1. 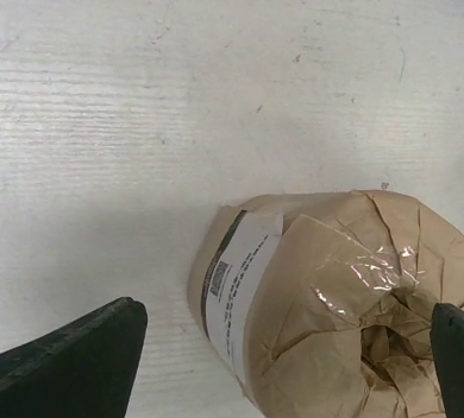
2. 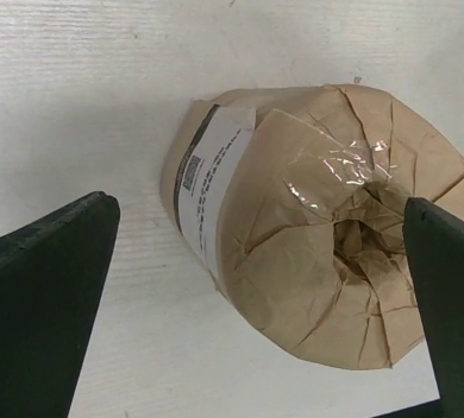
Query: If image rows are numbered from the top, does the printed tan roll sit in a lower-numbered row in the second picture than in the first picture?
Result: yes
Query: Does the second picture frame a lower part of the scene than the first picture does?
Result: yes
